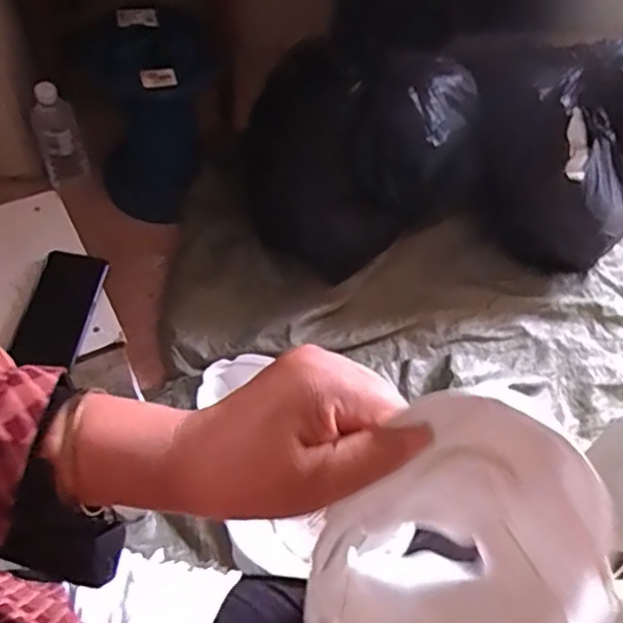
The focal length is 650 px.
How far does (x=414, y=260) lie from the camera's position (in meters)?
1.15

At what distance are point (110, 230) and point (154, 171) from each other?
13.9 cm

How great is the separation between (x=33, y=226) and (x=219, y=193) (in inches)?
11.72

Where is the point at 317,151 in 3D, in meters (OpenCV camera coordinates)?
(0.008, -0.244, 1.005)

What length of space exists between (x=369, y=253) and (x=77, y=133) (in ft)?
1.77

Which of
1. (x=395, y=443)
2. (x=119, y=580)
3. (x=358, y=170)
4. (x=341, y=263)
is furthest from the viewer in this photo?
(x=341, y=263)

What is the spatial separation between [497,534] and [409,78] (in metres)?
0.70

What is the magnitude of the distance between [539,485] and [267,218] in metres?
0.78

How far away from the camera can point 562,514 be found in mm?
340

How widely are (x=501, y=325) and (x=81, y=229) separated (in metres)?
0.75

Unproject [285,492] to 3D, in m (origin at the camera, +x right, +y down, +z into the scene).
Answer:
(-0.011, 0.080, 0.286)

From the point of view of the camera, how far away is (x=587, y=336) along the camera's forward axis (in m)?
1.16

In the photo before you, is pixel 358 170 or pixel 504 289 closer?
pixel 358 170

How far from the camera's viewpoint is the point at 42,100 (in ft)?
3.32

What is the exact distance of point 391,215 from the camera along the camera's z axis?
108.4cm

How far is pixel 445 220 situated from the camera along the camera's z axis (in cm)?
114.3

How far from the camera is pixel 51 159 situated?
42.94 inches

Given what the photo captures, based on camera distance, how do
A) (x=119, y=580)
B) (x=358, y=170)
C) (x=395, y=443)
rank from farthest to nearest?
(x=358, y=170), (x=119, y=580), (x=395, y=443)

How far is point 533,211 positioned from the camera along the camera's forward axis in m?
1.12

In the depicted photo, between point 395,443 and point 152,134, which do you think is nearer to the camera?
point 395,443

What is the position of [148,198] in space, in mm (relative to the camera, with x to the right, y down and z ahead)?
(-290, -200, 1160)

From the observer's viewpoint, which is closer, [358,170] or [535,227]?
[358,170]

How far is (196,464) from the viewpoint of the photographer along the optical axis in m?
0.29
